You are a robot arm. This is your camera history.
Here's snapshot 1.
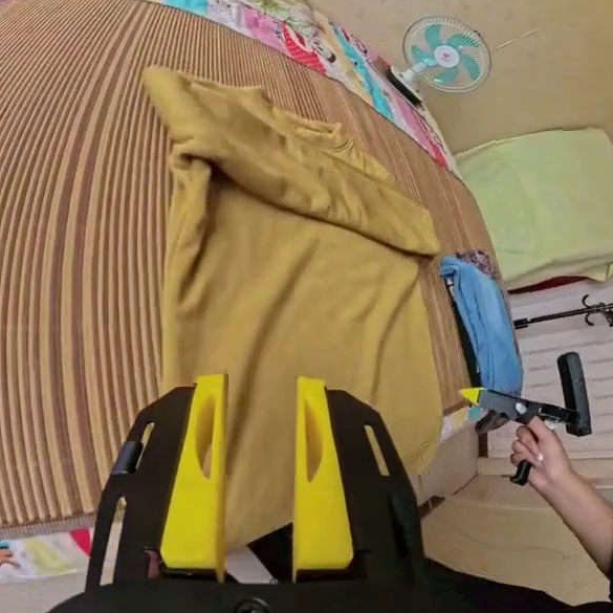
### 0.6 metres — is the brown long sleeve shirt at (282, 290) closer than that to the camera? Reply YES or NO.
YES

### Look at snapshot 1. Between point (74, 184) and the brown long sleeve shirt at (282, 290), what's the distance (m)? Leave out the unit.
0.224

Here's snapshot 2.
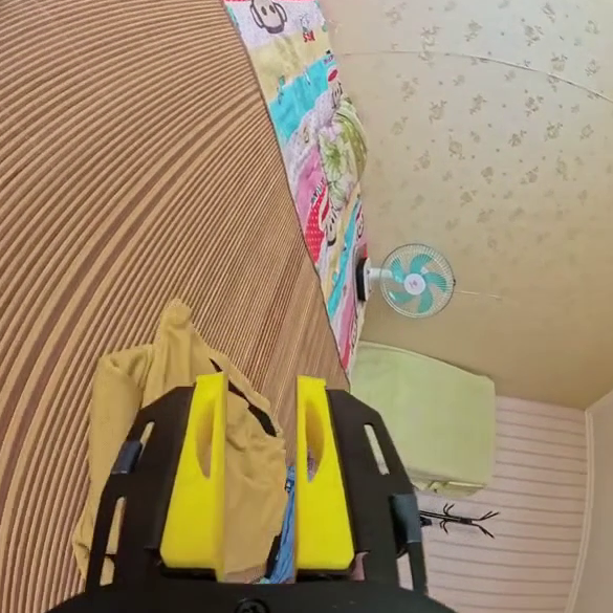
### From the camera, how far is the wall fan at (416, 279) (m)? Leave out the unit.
1.421

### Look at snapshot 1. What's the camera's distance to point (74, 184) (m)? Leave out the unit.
0.202

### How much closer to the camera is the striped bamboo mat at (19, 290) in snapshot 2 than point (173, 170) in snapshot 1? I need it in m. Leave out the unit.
0.126

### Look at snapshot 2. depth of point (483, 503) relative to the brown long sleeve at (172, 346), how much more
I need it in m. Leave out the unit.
1.505

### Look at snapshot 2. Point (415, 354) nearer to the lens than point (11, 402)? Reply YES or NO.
NO

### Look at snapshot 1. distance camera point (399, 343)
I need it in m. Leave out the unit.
0.411

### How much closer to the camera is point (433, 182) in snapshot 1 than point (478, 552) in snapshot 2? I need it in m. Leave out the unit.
0.748

